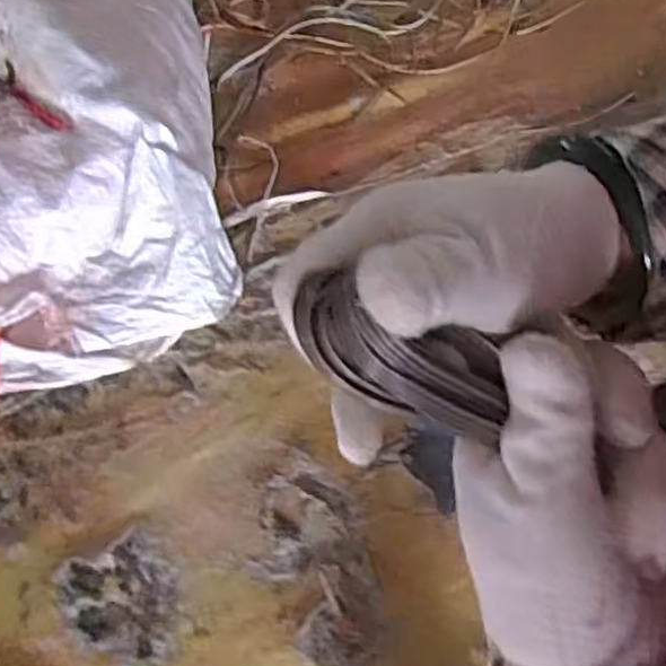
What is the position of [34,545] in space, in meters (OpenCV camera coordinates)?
(-0.426, 0.301, 1.173)

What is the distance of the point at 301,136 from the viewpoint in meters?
1.425

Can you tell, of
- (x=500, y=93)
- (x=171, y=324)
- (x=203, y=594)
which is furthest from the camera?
(x=500, y=93)

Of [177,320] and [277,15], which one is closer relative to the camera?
[177,320]

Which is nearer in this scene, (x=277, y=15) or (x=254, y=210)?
(x=254, y=210)

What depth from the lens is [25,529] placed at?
3.836 ft

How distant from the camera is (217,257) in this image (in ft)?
4.161

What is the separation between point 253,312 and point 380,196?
3.431 feet

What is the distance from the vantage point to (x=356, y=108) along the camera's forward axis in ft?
4.726

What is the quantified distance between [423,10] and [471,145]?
1.126 ft

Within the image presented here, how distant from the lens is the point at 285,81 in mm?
1467

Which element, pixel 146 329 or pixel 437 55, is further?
pixel 437 55

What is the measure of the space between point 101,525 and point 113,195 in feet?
1.648

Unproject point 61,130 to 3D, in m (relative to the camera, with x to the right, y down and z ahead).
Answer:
(-0.449, -0.337, 1.289)

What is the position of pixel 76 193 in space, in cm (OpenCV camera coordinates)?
(-41.0, -22.5, 125.6)

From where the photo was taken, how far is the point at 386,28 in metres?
1.496

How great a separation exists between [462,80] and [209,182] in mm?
535

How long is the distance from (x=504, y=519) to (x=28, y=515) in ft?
3.538

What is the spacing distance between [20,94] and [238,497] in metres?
0.765

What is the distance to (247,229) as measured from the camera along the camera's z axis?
134.8 centimetres

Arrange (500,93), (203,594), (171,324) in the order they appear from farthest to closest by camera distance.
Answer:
(500,93) > (171,324) > (203,594)

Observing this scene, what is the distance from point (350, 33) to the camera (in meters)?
1.502

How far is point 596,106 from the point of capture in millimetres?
1416
